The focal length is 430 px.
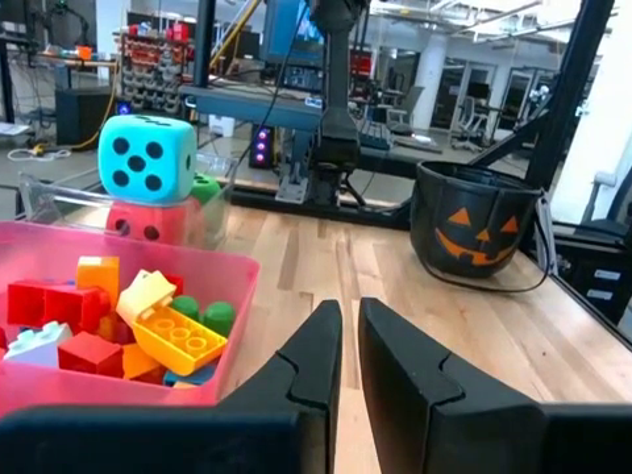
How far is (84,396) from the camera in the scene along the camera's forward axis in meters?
0.232

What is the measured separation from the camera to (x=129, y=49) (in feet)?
14.221

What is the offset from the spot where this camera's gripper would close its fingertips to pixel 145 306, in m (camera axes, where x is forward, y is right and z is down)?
(0.185, -0.128, 0.028)

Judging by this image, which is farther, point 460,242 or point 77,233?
point 460,242

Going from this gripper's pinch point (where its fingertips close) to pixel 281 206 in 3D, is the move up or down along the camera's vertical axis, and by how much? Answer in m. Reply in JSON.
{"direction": "up", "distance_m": 0.075}

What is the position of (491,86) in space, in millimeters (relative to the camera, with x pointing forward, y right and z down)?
(4601, 1894, -1626)

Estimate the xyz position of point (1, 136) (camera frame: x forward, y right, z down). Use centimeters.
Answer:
(417.4, -311.8, -100.0)

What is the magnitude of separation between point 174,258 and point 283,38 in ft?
2.811

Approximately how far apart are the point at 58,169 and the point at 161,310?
425.0cm

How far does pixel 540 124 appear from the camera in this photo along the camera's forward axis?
0.702m

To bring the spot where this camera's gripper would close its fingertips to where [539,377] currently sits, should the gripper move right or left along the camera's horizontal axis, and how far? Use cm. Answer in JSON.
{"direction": "right", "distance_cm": 20.5}

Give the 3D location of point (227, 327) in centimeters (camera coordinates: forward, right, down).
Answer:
(35.3, -7.4, 7.5)

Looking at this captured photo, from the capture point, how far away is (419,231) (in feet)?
2.017

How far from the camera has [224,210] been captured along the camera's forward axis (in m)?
0.579

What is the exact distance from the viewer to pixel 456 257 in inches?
22.92

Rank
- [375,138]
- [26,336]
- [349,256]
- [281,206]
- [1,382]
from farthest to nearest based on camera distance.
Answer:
[375,138] > [281,206] > [349,256] > [26,336] > [1,382]

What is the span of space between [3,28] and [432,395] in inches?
221.73

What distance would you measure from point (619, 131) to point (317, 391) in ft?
14.078

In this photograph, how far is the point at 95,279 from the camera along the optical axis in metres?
0.340

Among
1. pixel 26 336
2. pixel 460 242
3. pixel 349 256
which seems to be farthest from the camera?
pixel 349 256

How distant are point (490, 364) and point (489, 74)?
4.860 metres

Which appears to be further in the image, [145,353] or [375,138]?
[375,138]

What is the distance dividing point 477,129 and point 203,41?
3990 mm

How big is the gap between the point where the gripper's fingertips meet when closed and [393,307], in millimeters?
396

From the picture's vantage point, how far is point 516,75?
15.017ft

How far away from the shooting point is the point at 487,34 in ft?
14.490

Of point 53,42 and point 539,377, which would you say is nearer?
point 539,377
